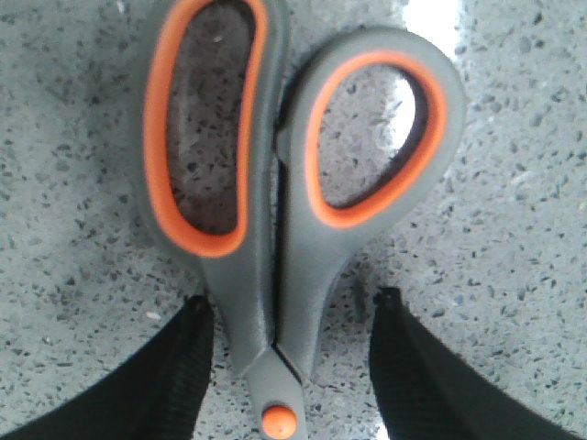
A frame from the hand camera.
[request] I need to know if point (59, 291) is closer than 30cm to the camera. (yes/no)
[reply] Yes
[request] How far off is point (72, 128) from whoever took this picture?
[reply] Depth: 0.120m.
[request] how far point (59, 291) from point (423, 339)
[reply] It's about 0.102m.
